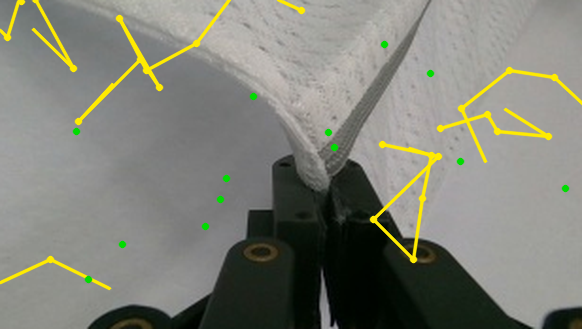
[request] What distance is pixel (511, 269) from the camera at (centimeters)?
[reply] 17.3 centimeters
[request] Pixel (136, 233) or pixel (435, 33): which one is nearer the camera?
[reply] Pixel (136, 233)
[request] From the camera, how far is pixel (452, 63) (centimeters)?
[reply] 19.2 centimeters
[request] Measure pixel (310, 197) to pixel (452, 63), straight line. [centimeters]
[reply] 13.5 centimeters
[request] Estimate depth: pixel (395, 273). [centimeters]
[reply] 6.9 centimeters
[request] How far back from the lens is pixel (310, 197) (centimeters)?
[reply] 9.0 centimeters
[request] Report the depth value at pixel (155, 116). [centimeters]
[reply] 12.9 centimeters
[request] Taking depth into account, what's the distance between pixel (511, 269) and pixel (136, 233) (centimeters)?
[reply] 15.0 centimeters
